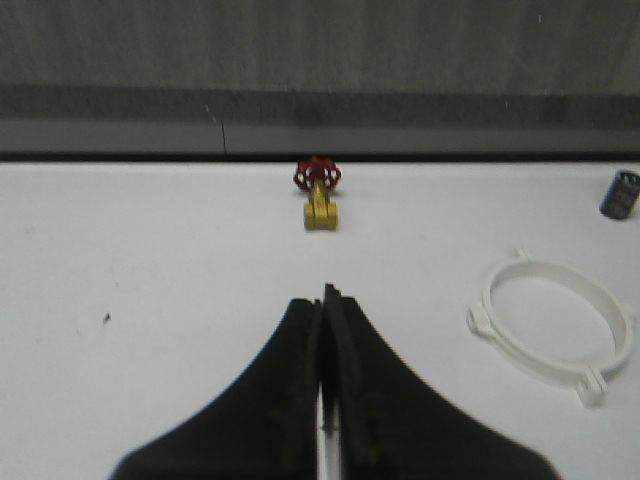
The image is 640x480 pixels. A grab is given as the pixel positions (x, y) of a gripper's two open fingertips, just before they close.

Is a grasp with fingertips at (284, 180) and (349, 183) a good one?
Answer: Yes

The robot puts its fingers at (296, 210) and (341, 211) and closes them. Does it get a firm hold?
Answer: Yes

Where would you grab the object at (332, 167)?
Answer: [[291, 207], [346, 205]]

